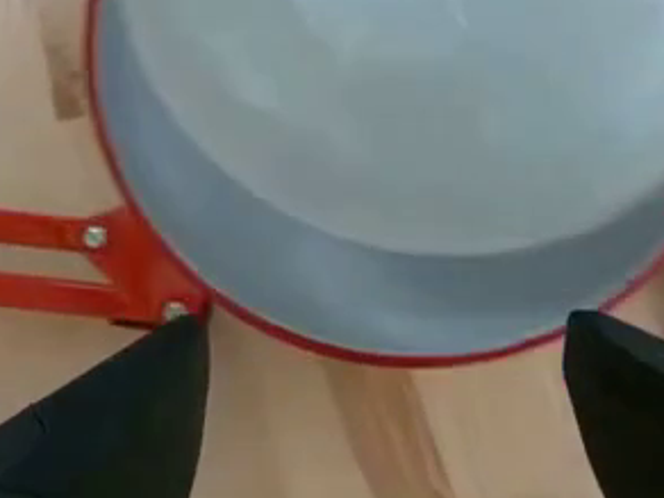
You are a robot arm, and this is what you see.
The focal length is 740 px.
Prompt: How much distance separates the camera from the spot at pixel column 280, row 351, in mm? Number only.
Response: 240

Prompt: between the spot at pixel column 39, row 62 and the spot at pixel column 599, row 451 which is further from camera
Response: spot at pixel column 39, row 62

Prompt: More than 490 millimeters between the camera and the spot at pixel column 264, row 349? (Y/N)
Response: N

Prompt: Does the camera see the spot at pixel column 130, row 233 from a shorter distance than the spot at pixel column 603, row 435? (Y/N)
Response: N

